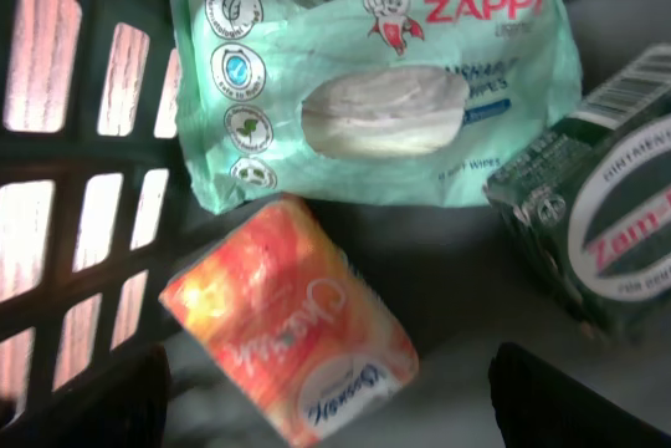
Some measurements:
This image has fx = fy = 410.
Operator: Which way should a wrist camera swing, right or left, to re-center its view from the wet-wipe pack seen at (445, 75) to the packet seen at (300, 334)?
Robot: left
Operator: To crop the wet-wipe pack out of this picture while leaving the packet seen at (300, 334) in, which edge, right or left, should the crop come from?
Robot: right
Operator: In a top-to-bottom list of what's in the photo, would the packet seen at (300, 334) be placed after the wet-wipe pack?
Robot: yes
